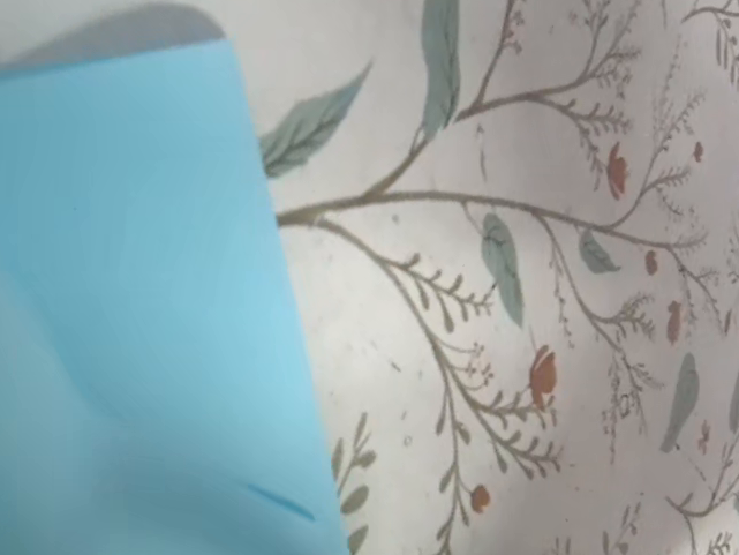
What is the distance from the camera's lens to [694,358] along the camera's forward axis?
0.767 ft

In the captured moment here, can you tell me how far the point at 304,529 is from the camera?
10.3cm

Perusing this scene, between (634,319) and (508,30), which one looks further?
(634,319)

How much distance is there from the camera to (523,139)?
15.1 cm

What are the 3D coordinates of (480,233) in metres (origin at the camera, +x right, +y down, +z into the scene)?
(0.019, -0.007, 0.139)

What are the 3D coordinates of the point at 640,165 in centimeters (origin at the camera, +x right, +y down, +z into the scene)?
(6.6, -2.5, 19.5)

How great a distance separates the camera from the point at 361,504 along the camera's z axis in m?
0.115

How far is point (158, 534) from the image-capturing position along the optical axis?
86mm

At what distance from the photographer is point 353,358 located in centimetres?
11.4

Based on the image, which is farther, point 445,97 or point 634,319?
point 634,319

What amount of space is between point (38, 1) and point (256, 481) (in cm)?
5.6

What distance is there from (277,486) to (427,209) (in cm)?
5.0

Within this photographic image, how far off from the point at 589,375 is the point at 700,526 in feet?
0.344

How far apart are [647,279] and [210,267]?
0.142 meters

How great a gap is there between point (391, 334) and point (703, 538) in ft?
0.598

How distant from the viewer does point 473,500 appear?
139mm

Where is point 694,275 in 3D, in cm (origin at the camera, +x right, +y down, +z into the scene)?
(9.5, 0.0, 23.1)

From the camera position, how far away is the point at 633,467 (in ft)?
0.652

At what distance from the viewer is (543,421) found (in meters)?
0.160
